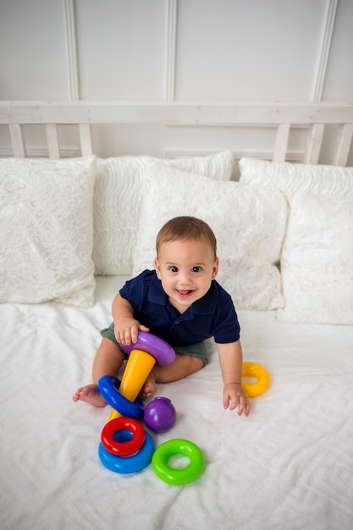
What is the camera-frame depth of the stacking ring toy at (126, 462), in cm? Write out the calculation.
Edges: (98, 451), (154, 451)
Real size parallel to the image plane ≈ 12.5 cm
Size in the image = 154 − 98 = 56 px
Focal length ≈ 360 px
Distance from the camera = focal length × real size / size in the image = 360 × 12.5 / 56 = 80.4 cm
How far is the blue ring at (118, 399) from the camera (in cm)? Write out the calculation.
Edges: (99, 379), (141, 418)
Real size parallel to the image plane ≈ 14.0 cm
Size in the image = √((141 − 99)² + (418 − 379)²) = 57 px
Distance from the camera = focal length × real size / size in the image = 360 × 14.0 / 57 = 88.4 cm
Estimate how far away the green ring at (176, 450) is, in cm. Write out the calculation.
Edges: (151, 462), (205, 462)
Real size parallel to the image plane ≈ 12.0 cm
Size in the image = 205 − 151 = 54 px
Distance from the camera = focal length × real size / size in the image = 360 × 12.0 / 54 = 80.0 cm
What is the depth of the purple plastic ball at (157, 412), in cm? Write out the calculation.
Edges: (159, 396), (159, 433)
Real size parallel to the image plane ≈ 9.2 cm
Size in the image = 433 − 396 = 37 px
Distance from the camera = focal length × real size / size in the image = 360 × 9.2 / 37 = 89.5 cm
